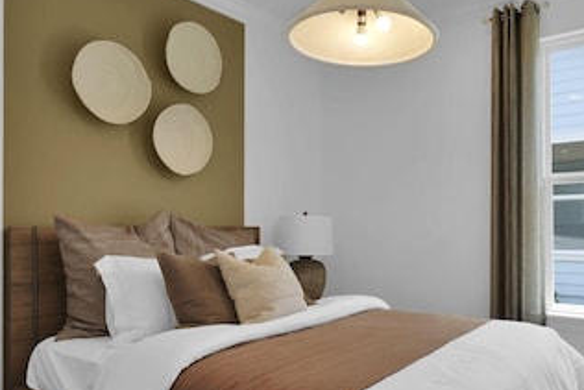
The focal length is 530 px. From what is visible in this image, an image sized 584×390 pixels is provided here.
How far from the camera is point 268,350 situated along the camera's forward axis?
2.06 m

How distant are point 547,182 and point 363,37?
76.1 inches

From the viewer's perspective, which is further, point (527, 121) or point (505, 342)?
point (527, 121)

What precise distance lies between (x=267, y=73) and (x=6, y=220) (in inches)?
85.5

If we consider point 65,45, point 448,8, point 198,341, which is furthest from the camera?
point 448,8

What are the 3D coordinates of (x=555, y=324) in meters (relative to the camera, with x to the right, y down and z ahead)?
(1.71, 0.84, 3.28)

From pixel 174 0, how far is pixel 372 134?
5.70ft

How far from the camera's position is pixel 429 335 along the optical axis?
7.55 feet

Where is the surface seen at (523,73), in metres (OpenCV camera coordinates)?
(1.53, -0.79, 3.41)

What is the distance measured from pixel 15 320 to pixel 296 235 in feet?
5.92

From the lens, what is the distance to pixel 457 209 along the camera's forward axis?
3.77 meters

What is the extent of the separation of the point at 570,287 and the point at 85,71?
10.7 ft

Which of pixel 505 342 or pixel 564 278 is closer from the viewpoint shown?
pixel 505 342

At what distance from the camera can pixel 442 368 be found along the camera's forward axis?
1.73m

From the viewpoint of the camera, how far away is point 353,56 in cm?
237

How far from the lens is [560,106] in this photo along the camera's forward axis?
3.51 m

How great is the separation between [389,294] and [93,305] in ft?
7.53

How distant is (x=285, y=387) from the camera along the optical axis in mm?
1657

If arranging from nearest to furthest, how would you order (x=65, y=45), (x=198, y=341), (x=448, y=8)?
1. (x=198, y=341)
2. (x=65, y=45)
3. (x=448, y=8)

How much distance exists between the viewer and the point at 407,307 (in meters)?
4.00

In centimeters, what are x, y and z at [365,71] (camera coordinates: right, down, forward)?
(61, -99, 433)

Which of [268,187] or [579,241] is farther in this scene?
[268,187]

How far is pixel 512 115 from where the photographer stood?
3.41m
